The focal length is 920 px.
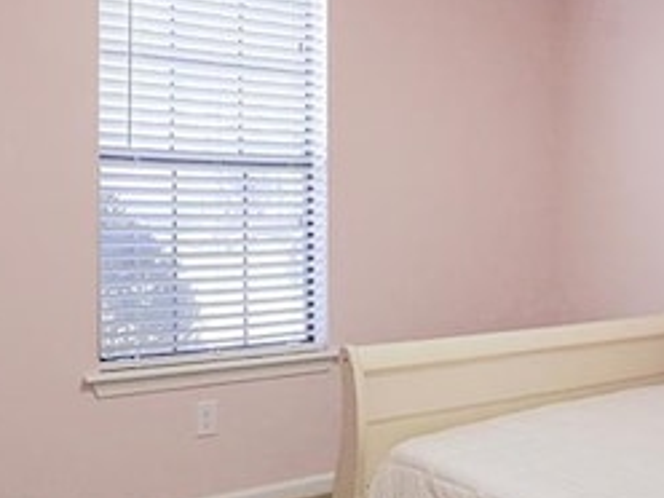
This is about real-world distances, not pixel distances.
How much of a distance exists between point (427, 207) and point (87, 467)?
1720 mm

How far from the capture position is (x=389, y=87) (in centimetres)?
401

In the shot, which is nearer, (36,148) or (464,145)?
(36,148)

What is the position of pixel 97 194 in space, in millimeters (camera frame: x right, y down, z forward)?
(-810, -205, 3417)

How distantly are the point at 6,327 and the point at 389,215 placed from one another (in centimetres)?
157

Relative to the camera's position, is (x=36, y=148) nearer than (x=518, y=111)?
Yes

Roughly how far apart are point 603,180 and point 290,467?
6.37 feet

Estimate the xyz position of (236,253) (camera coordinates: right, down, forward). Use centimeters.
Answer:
(-36, 1, 372)

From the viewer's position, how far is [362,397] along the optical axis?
2.61 m

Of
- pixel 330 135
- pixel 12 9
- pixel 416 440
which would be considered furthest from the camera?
pixel 330 135

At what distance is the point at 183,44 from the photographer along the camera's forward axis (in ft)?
11.7

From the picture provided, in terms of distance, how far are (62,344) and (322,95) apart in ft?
4.53

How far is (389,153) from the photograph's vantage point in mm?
4027

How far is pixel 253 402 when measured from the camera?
3.77 m

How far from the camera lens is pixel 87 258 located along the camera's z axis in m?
3.41

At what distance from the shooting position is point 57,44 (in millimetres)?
3323

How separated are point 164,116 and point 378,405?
1.51m

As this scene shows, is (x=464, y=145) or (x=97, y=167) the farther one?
(x=464, y=145)

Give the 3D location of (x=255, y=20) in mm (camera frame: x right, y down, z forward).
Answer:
(-297, -923, 3708)

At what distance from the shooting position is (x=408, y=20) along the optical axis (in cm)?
405

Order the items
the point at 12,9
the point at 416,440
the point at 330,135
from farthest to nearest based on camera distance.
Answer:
the point at 330,135
the point at 12,9
the point at 416,440

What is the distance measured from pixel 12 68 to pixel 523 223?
2.40m

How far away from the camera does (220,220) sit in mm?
3679
